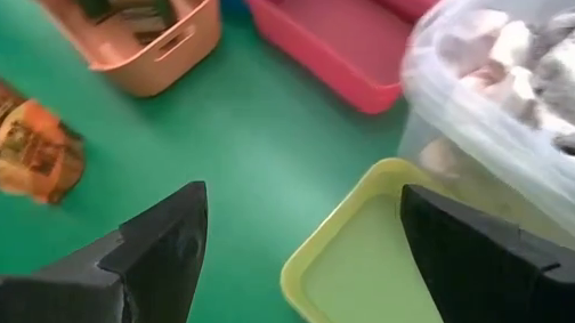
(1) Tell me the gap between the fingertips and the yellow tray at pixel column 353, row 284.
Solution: Approximately 22.1cm
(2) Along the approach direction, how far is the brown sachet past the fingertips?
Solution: Approximately 17.1cm
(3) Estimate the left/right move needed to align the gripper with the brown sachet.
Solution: 21.8cm to the left
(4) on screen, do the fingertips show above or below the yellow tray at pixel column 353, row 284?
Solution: Above
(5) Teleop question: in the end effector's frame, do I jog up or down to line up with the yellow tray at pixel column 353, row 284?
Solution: Down
